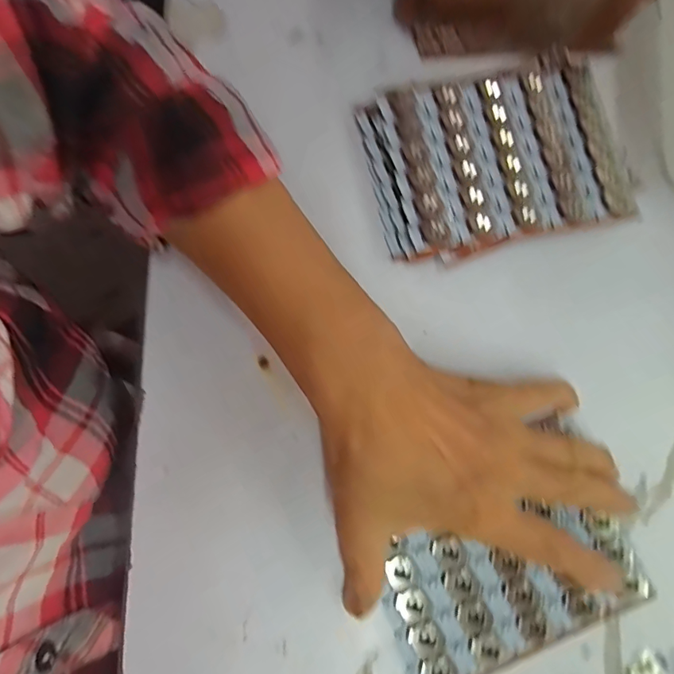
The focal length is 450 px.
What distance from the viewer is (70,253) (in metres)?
0.50

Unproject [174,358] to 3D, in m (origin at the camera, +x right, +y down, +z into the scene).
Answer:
(-0.111, 0.015, 0.307)

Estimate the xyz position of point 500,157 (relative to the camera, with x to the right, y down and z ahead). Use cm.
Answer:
(10.5, -11.6, 28.9)

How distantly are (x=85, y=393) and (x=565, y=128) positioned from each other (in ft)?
1.11

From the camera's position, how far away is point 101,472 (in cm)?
24.6

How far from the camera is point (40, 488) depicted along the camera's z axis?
0.21m

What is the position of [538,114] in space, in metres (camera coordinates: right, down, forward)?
(0.133, -0.147, 0.295)

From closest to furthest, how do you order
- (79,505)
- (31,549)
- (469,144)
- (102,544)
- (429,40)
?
1. (31,549)
2. (79,505)
3. (102,544)
4. (469,144)
5. (429,40)

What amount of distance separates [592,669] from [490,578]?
0.245 ft

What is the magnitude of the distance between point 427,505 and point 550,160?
9.09 inches

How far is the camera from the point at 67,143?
0.20 meters

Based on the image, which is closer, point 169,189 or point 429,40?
point 169,189

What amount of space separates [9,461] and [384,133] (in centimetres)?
27.1

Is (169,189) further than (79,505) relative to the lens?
No

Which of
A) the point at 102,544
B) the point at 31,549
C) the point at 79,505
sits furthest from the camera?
the point at 102,544

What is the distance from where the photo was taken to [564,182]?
0.29m

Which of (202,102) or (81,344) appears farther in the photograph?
(81,344)

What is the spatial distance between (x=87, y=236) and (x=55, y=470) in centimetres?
35.8

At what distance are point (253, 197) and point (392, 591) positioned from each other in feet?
0.74

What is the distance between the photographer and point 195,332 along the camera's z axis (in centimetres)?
30.6

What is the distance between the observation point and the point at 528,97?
0.976 feet

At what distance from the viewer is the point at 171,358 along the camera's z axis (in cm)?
30.6

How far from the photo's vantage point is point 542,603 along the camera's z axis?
256 millimetres
